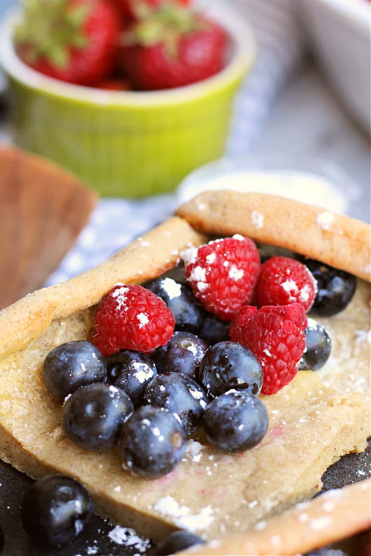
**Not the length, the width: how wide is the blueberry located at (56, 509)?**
15 millimetres.

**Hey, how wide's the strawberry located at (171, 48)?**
33 millimetres.

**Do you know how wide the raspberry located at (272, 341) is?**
18 millimetres.

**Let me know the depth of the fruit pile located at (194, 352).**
222 millimetres.

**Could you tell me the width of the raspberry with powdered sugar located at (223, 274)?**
20 millimetres.

